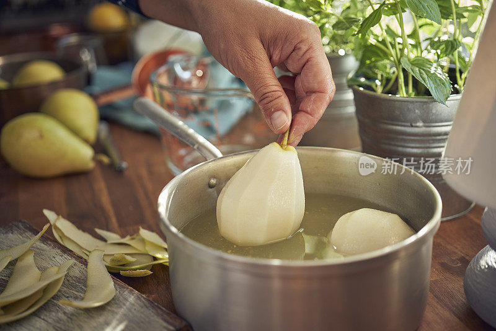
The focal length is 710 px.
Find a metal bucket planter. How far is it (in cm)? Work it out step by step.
Position in the image: (410, 137)
Endpoints: (354, 86), (472, 206)
Size in the image = √((472 − 354)² + (206 − 86)²) = 168 px
Real size ≈ 14.9 cm
Depth = focal length × real size / size in the image = 710 × 14.9 / 168 = 63.0 cm
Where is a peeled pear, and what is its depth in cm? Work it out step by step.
Position in the image: (263, 198)
Endpoints: (235, 243), (294, 147)
Size in the image = √((294 − 235)² + (243 − 147)²) = 113 px
Real size ≈ 8.7 cm
Depth = focal length × real size / size in the image = 710 × 8.7 / 113 = 54.7 cm
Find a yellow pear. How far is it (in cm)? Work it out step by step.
Position in the image: (74, 112)
Endpoints: (50, 95), (97, 129)
Size in the image = √((97 − 50)² + (129 − 95)²) = 58 px
Real size ≈ 6.6 cm
Depth = focal length × real size / size in the image = 710 × 6.6 / 58 = 80.8 cm
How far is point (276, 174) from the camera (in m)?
0.552
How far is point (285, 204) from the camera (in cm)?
55.2
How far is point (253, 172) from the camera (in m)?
0.555
